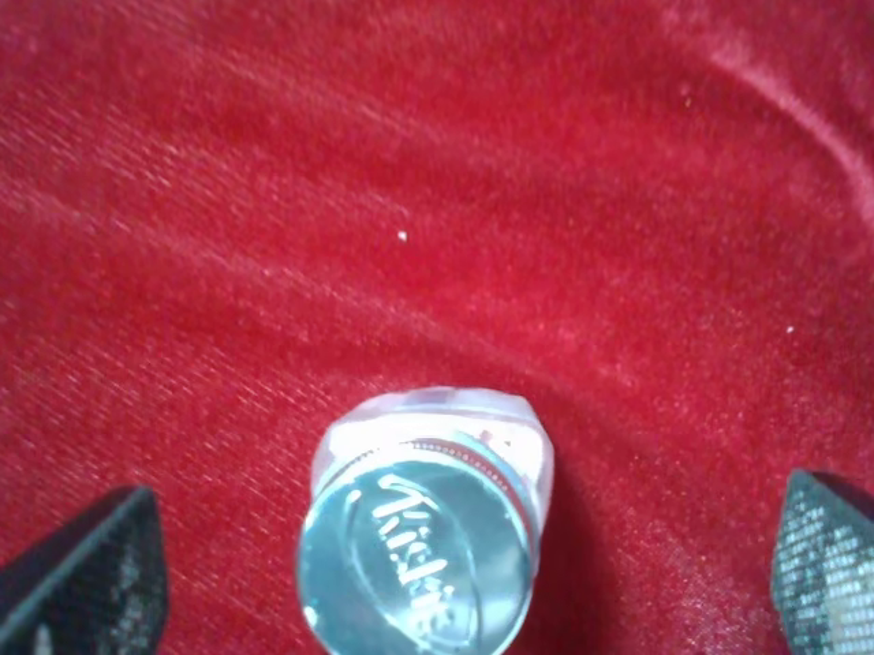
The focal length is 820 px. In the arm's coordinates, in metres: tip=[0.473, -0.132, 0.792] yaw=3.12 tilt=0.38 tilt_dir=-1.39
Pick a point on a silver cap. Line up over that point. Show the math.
Silver cap: pixel (417, 553)
Spot straight below the gripper: (465, 542)
Error right in the image ≈ -0.006 m
Error up in the image ≈ 0.003 m
Image right, in the arm's axes = (cos(yaw), sin(yaw)) = (cos(3.12), sin(3.12)) = (-1.000, 0.022)
Image up, in the arm's axes = (-sin(yaw), cos(yaw)) = (-0.022, -1.000)
Move = error right × image right + error up × image up = -0.006 × (-1.000, 0.022) + 0.003 × (-0.022, -1.000) = (0.006, -0.003) m
Target = tip + move = (0.473, -0.132) + (0.006, -0.003) = (0.479, -0.135) m
Length of the move = √(0.006² + (-0.003)²) = 0.007 m
Already lined up (within 0.02 m)? 0.007 < 0.02, so yes
